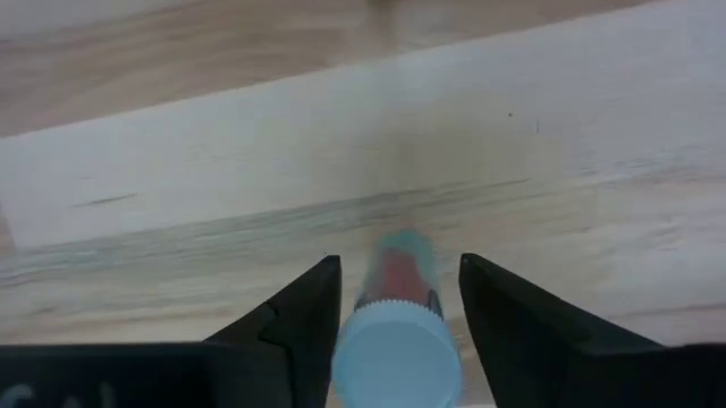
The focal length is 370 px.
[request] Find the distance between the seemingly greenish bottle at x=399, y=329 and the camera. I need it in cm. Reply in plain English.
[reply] Seen from the camera, the seemingly greenish bottle at x=399, y=329 lies at a depth of 6.9 centimetres.
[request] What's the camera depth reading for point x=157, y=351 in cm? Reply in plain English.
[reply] Point x=157, y=351 sits 3.5 centimetres from the camera.
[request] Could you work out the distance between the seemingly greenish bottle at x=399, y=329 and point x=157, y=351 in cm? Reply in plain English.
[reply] distance from the seemingly greenish bottle at x=399, y=329 to point x=157, y=351 is roughly 4.4 centimetres
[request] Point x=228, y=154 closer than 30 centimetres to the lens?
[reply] Yes
